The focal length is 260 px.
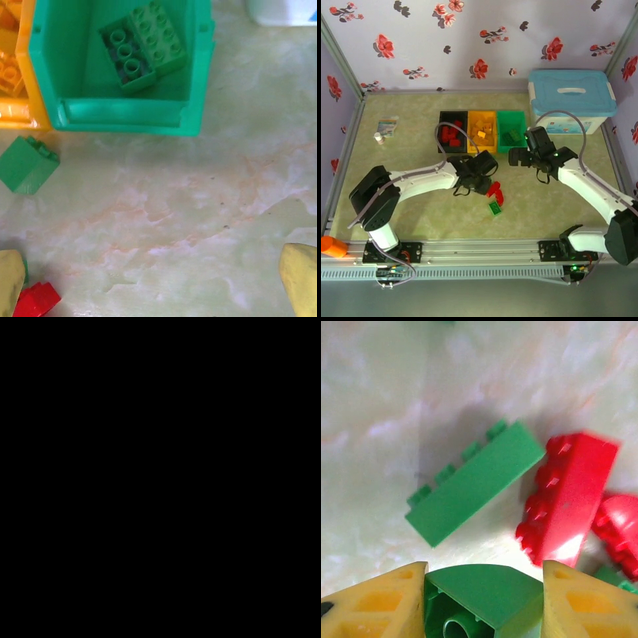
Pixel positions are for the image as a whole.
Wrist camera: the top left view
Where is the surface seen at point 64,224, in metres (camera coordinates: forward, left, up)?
(0.227, 0.084, -0.060)

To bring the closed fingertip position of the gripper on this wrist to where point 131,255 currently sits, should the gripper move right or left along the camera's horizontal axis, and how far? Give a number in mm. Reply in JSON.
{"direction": "left", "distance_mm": 20}

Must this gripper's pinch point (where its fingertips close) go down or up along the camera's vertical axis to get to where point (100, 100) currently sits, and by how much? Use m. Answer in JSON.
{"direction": "up", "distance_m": 0.081}

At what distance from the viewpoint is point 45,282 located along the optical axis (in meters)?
0.220

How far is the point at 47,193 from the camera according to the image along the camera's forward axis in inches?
9.20

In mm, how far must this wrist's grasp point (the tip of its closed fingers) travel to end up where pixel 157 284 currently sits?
138

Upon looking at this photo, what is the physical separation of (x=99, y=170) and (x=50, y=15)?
0.420 ft

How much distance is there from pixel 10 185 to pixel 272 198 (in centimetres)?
21.7

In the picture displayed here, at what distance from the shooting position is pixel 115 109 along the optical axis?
19.5 cm

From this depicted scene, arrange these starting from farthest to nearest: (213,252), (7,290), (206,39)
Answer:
(213,252) → (206,39) → (7,290)

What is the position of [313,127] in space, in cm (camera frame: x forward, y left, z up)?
(22.5, -13.3, 2.7)

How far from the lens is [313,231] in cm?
21.1

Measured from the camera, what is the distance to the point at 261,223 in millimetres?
215

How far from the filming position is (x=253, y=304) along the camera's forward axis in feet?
0.672

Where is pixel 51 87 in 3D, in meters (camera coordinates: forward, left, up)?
(0.185, 0.078, 0.052)

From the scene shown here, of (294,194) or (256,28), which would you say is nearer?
(294,194)

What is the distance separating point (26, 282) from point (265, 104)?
264 mm

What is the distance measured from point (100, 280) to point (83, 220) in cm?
5.4

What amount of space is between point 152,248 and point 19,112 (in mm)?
158

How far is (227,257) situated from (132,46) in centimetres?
19.9

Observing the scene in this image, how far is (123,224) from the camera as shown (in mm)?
223

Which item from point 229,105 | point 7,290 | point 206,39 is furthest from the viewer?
point 229,105

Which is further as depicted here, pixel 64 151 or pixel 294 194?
pixel 64 151

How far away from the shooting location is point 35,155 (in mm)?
208

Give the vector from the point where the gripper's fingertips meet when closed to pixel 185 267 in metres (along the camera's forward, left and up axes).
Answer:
(0.121, -0.025, -0.053)

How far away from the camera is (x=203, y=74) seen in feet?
0.554

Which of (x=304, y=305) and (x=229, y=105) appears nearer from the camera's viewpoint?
(x=304, y=305)
